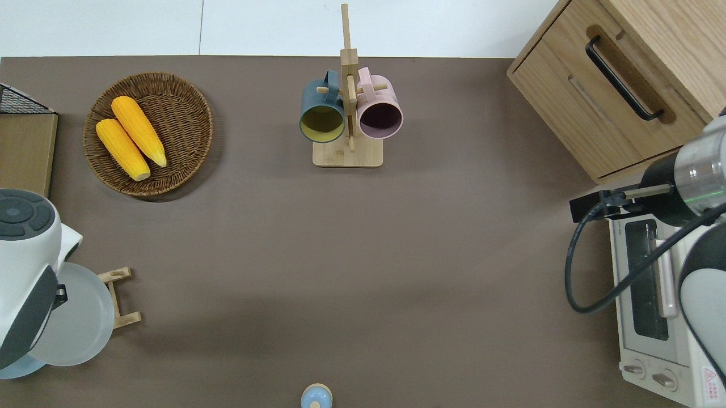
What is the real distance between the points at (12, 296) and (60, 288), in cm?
26.2
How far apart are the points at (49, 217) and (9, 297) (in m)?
0.083
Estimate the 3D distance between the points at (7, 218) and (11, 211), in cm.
1.0
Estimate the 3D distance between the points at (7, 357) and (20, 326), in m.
0.031
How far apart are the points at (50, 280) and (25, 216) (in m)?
0.075
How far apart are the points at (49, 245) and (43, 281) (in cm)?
3.8
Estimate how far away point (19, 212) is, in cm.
39.3
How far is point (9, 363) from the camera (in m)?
0.387
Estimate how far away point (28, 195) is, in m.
0.410
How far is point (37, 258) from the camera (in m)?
0.403
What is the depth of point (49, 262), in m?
0.446
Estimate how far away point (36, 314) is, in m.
0.395
